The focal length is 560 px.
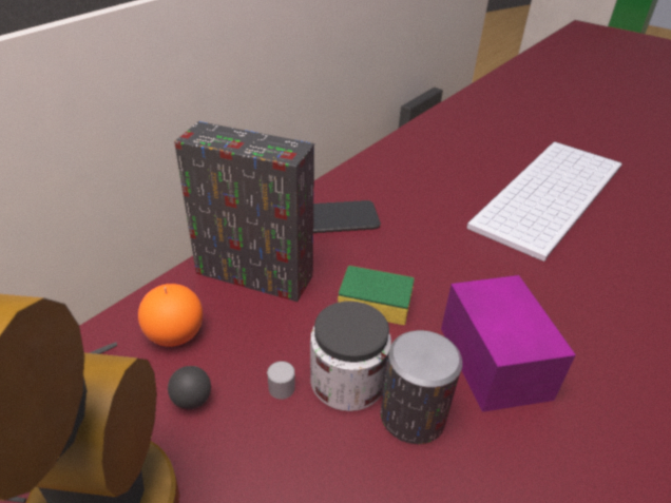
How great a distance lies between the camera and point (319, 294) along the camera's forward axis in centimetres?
79.8

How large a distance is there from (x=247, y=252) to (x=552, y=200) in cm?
54.0

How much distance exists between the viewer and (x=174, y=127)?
3.638 ft

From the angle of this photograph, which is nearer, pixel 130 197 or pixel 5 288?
pixel 5 288

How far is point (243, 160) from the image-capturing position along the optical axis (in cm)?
66.7

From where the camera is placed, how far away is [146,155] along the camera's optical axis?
3.548 feet

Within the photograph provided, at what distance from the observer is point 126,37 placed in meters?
0.946

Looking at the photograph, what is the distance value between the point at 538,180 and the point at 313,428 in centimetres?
64.2

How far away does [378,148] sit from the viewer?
113.7 cm

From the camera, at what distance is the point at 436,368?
561mm

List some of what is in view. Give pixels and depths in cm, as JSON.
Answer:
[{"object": "sponge", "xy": [379, 291], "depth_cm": 75.4}, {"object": "box", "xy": [505, 343], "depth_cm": 62.8}, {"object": "ball", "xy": [189, 387], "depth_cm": 61.0}, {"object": "jar", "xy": [349, 354], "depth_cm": 58.6}]

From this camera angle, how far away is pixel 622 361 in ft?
2.376

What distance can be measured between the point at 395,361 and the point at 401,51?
130.5cm

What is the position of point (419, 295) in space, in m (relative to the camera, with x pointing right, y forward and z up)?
(0.119, 0.804, -0.063)

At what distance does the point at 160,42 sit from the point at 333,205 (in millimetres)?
434

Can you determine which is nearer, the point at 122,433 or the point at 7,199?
the point at 122,433

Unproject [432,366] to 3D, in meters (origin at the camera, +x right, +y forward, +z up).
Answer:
(0.096, 0.563, -0.115)
